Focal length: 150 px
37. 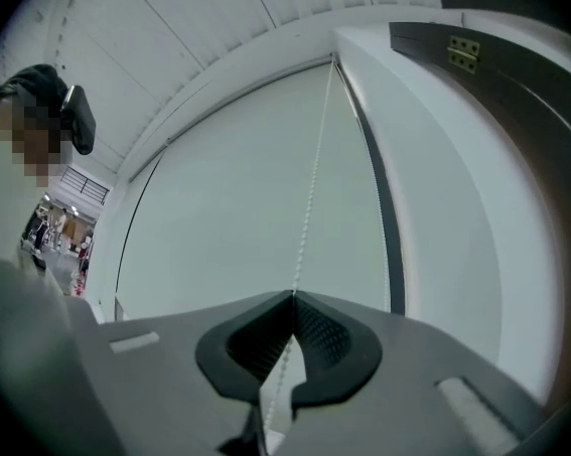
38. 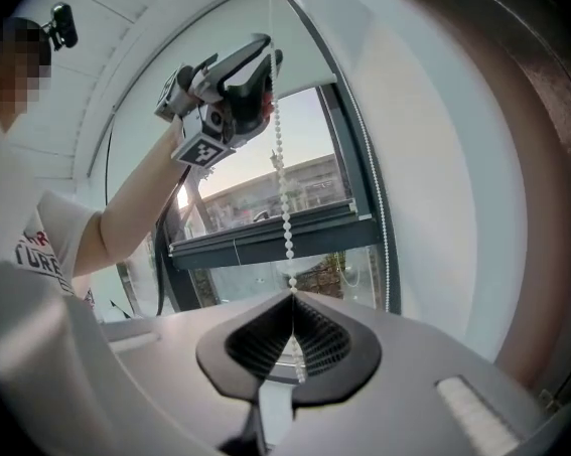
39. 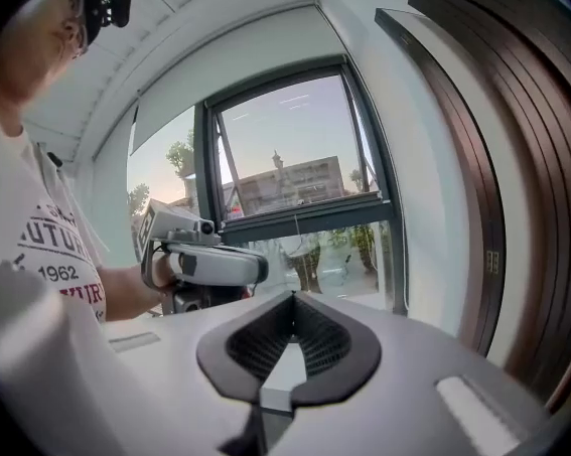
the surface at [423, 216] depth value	15.6in.
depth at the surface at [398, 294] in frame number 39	23.7in.
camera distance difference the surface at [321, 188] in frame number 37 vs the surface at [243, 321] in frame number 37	11.3in.
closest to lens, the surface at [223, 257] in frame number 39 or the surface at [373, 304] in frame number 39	The surface at [223, 257] in frame number 39.
